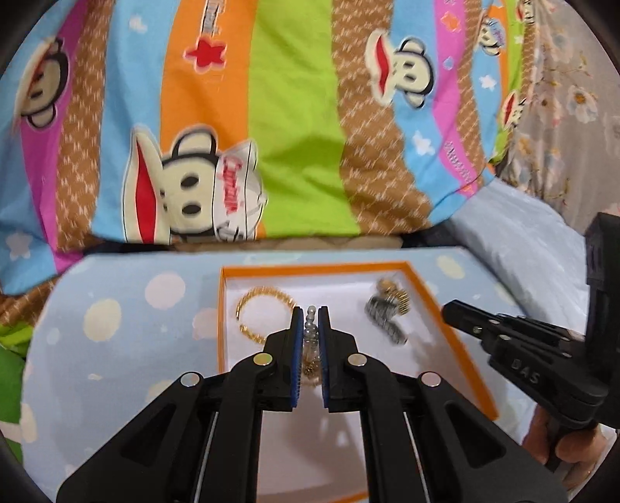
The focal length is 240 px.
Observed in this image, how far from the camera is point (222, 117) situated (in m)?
0.283

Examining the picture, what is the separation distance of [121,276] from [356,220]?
0.353 m

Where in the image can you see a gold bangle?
(260, 310)

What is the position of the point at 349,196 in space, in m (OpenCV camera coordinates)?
(0.066, -0.090, 0.381)

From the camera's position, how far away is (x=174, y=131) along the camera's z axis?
0.252 metres

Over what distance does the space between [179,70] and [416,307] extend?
0.441 meters

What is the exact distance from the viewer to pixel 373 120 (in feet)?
1.234

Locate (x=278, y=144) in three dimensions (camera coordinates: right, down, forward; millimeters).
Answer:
(-45, -155, 322)

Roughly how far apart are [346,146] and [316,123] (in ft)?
0.202

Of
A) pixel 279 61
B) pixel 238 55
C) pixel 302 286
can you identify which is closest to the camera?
pixel 302 286

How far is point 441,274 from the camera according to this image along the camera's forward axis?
304mm

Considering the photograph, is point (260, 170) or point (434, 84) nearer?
point (260, 170)

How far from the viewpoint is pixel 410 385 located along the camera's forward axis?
63mm

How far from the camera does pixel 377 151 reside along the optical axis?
37.8 centimetres

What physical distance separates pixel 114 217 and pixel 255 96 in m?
0.273

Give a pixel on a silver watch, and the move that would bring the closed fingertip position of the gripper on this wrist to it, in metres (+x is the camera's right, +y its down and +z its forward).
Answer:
(386, 323), offset (0.076, 0.036, 0.090)

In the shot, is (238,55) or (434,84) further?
(434,84)

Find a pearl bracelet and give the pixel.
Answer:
(310, 336)

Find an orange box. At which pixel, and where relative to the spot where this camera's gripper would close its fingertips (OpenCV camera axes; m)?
[453, 340], offset (0.139, 0.052, 0.058)

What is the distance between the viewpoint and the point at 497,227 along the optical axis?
0.378 m

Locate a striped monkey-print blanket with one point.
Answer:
(294, 127)

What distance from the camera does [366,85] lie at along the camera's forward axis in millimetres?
361
